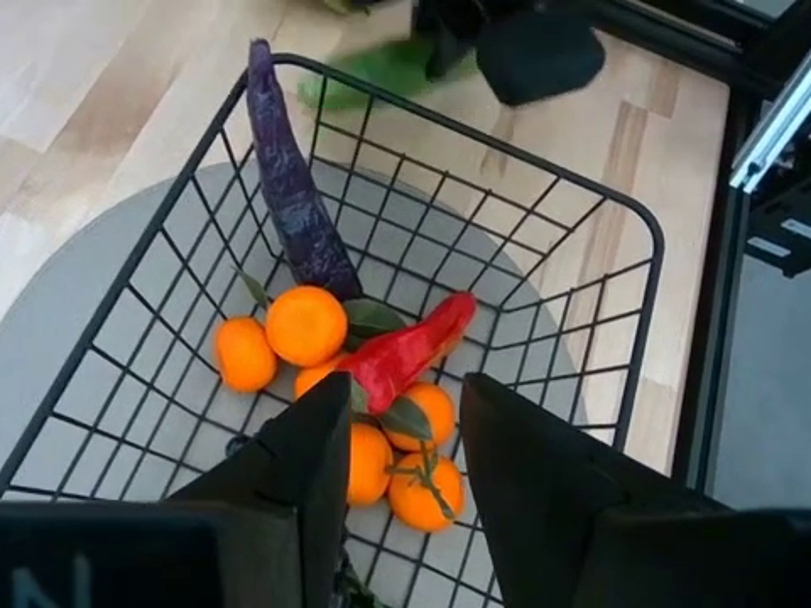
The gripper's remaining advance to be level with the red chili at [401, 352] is 18.1 cm.
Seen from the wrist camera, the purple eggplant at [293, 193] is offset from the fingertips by 4.6 cm left.
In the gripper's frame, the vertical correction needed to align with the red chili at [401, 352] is 7.1 cm down.
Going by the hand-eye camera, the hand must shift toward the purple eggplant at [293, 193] up.
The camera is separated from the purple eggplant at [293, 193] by 30.3 cm.
